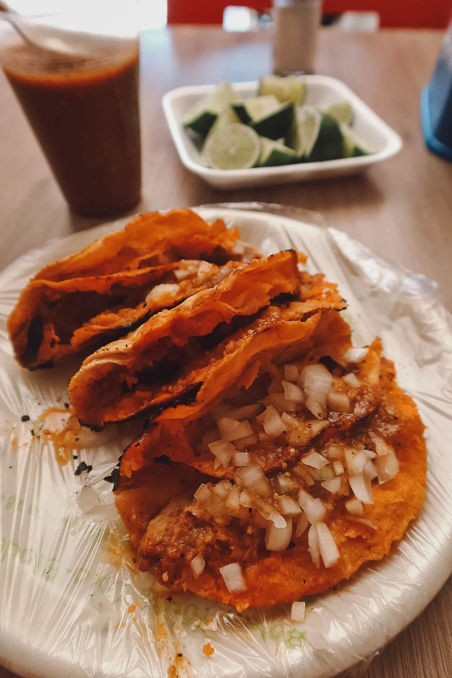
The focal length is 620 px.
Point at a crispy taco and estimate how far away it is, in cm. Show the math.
Pixel: (120, 283)
Edge pixels: (10, 335), (235, 230)
Apparent size = √((235 - 10)² + (335 - 230)²) = 248 px
Real size ≈ 10.8 cm
Distance = focal length × real size / apparent size = 620 × 10.8 / 248 = 27.0 cm
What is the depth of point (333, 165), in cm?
39.5
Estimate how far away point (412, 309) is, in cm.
29.4
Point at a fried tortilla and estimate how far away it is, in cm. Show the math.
Pixel: (300, 544)
Edge pixels: (163, 582), (425, 452)
Apparent size = √((425 - 163)² + (582 - 452)²) = 292 px
Real size ≈ 10.5 cm
Distance = focal length × real size / apparent size = 620 × 10.5 / 292 = 22.3 cm
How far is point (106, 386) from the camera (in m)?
0.249
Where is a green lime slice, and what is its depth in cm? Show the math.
Pixel: (232, 147)
Edge pixels: (202, 153), (259, 142)
Apparent size = √((259 - 202)² + (153 - 142)²) = 58 px
Real size ≈ 3.8 cm
Distance = focal length × real size / apparent size = 620 × 3.8 / 58 = 40.6 cm
